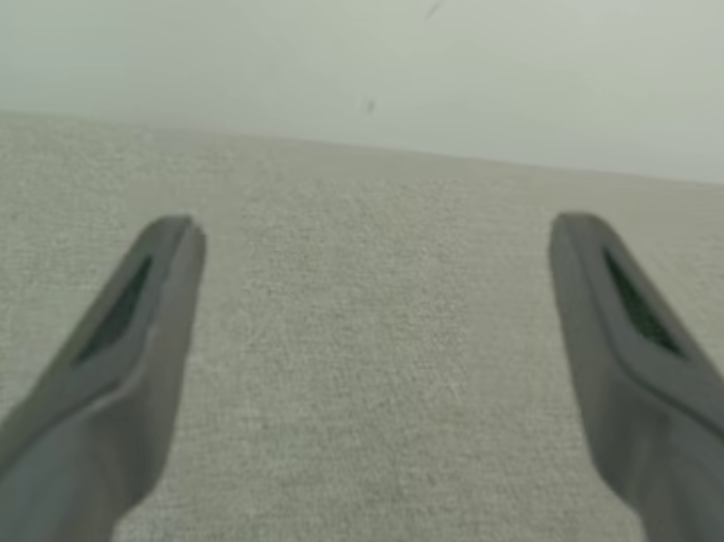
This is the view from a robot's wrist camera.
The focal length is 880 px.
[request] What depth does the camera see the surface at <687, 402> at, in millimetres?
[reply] approx. 78 millimetres
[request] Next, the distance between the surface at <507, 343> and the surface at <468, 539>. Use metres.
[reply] approx. 0.073 metres
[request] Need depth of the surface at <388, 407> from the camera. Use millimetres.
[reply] approx. 244 millimetres
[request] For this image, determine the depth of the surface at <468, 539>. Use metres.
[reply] approx. 0.218 metres
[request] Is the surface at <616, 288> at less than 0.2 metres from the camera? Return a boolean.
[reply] true
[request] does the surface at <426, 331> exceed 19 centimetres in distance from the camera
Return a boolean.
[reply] true
